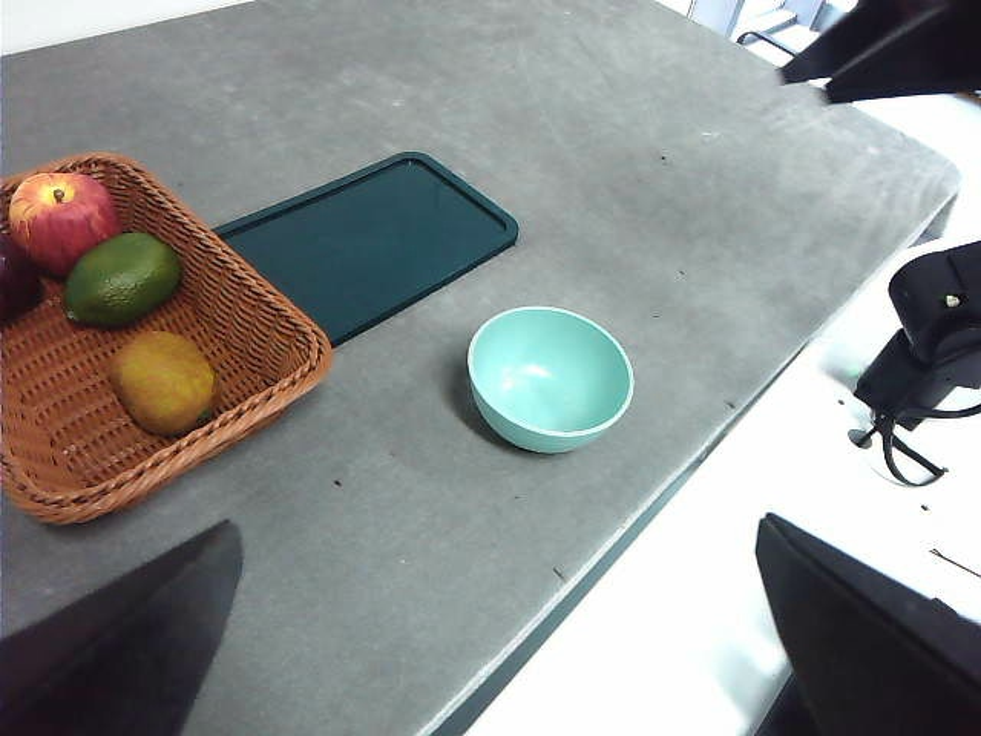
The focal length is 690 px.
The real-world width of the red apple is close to 69 mm.
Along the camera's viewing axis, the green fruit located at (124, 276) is 479 mm out.
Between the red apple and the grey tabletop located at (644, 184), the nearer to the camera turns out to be the red apple.
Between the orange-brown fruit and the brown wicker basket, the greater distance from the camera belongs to the brown wicker basket.
